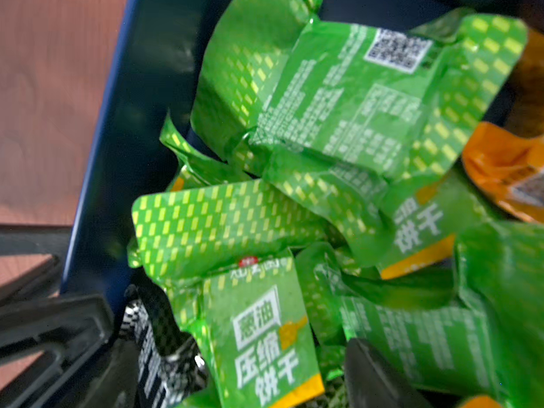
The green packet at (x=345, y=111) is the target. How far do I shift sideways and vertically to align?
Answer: Right by 2.7 cm, then up by 7.0 cm
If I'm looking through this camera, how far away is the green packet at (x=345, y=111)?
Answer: 8.3 cm
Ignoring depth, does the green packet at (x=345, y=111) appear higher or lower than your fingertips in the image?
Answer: Higher
